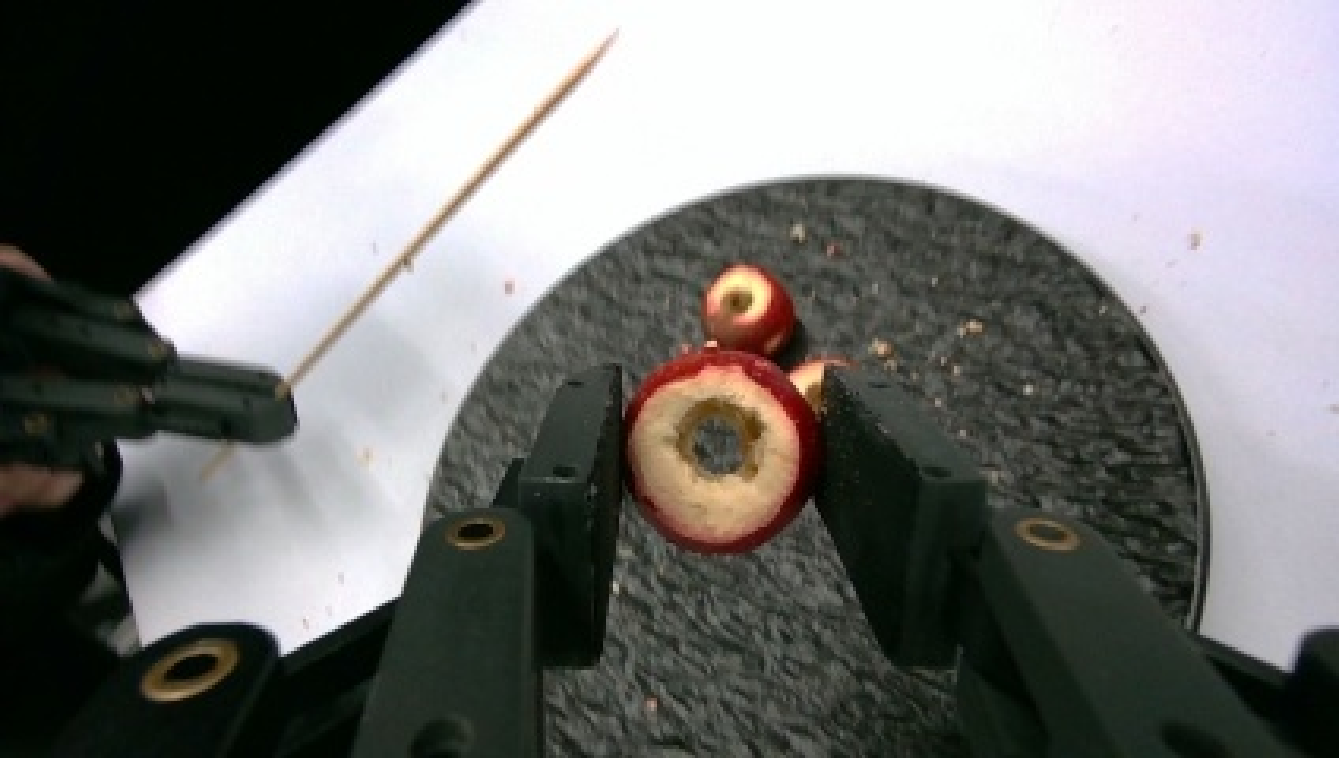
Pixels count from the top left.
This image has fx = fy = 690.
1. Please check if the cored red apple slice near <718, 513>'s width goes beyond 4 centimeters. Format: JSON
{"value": false}
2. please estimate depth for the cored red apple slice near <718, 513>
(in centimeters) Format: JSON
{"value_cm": 8.9}
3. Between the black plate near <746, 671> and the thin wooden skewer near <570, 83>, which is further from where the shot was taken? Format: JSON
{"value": "thin wooden skewer"}
